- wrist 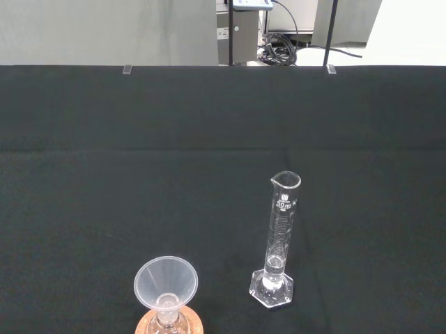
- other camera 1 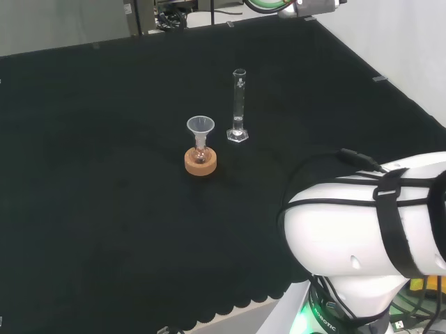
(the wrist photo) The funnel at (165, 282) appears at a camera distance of 45.0 cm.
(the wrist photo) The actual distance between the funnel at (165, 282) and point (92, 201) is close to 29.3 cm.
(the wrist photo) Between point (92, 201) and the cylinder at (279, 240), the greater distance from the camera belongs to point (92, 201).
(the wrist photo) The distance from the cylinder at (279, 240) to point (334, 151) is 35.5 cm.
